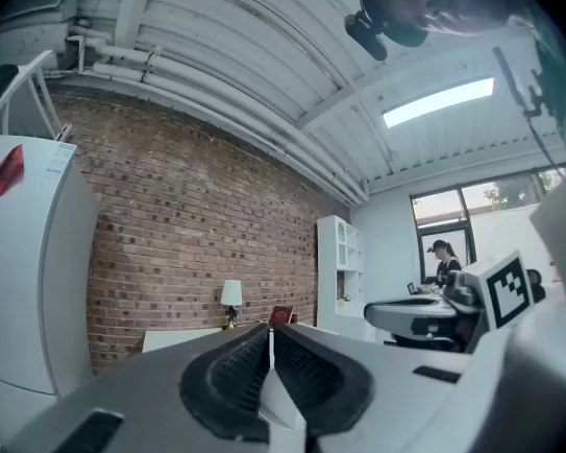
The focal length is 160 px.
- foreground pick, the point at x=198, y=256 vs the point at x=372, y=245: the point at x=198, y=256
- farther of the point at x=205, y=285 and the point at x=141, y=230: the point at x=205, y=285
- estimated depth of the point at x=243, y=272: 4 feet
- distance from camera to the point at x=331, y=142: 7 feet
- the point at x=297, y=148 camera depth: 6 feet
